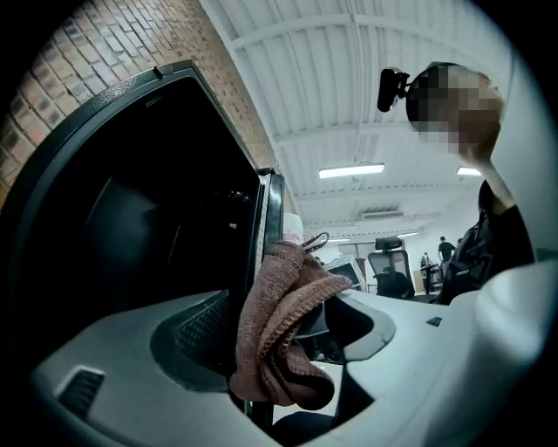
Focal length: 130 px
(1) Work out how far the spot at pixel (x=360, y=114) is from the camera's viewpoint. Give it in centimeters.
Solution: Its depth is about 134.2 centimeters.
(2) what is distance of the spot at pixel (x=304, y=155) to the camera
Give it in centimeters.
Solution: Somewhere near 213.3 centimeters.
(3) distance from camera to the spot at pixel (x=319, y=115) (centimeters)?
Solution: Depth: 153.8 centimeters.
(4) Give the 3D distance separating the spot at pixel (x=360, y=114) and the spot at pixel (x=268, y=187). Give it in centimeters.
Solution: I'd say 202.6 centimeters.
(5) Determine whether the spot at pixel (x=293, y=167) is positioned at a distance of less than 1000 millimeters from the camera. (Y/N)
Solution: N.
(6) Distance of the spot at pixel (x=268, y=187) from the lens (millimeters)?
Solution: Estimated at 380 millimeters.
